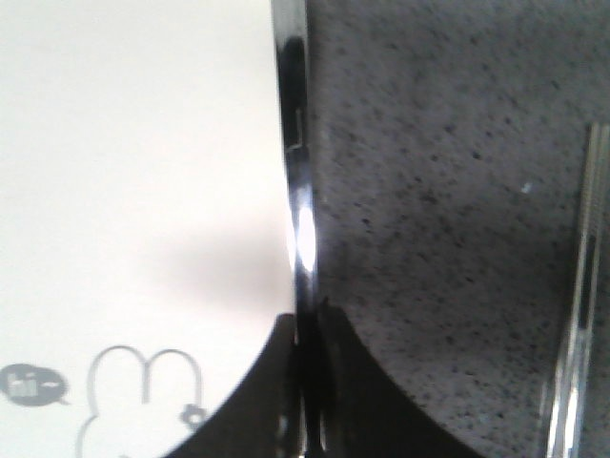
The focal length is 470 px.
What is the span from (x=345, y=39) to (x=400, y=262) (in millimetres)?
90

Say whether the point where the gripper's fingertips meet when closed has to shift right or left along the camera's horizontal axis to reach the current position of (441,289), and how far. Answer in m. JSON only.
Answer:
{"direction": "right", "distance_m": 0.051}

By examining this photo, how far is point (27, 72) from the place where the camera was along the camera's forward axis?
195 millimetres

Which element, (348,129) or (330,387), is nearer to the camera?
(330,387)

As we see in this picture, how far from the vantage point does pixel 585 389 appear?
0.179 metres

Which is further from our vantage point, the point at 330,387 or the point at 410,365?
the point at 410,365

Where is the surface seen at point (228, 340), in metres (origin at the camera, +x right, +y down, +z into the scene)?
(-0.030, 0.049, 0.190)

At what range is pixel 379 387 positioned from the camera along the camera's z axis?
79mm

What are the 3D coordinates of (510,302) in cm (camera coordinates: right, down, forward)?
(8.0, 3.2, 18.1)

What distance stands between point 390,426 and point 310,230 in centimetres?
12.2

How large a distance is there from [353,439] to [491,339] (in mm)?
135

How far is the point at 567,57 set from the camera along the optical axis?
17.7cm

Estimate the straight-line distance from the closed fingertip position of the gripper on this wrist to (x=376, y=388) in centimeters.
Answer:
3.9

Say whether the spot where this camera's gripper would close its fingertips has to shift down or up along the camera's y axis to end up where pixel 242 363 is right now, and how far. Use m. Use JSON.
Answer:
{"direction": "down", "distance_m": 0.027}

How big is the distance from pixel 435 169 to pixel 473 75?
3.8 cm

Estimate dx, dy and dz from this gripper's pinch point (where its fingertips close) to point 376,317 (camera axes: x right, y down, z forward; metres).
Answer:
(0.027, 0.007, 0.069)

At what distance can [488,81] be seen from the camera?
180mm

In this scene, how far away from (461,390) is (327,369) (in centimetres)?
11.8

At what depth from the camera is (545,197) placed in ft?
0.587

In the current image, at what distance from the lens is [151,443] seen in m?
0.195

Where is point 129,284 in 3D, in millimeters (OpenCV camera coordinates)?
(-71, 27, 193)

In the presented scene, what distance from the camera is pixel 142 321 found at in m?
0.193

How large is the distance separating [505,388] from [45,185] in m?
0.201

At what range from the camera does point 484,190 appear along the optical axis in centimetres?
18.1

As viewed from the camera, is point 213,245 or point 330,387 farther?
point 213,245
